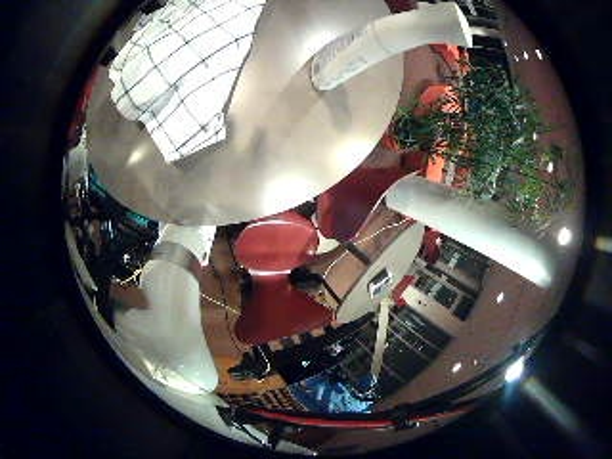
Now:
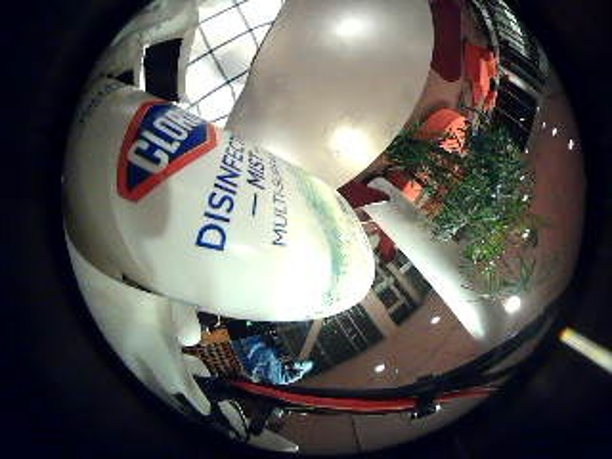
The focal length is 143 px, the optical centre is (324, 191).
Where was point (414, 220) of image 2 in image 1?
[449, 199]
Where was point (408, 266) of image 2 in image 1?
[455, 259]
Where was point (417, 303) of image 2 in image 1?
[476, 289]
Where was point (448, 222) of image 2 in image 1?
[484, 177]
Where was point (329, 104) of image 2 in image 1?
hidden
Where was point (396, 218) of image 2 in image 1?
[431, 204]
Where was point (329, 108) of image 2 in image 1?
hidden
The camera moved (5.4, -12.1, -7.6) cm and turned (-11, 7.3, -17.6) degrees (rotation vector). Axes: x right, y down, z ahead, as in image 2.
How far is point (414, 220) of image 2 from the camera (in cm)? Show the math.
In image 1: (449, 199)
Lens distortion: too large to triangulate
Depth ≈ 129.2 cm
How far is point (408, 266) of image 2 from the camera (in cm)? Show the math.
In image 1: (455, 259)
Lens distortion: too large to triangulate
Depth ≈ 401.5 cm
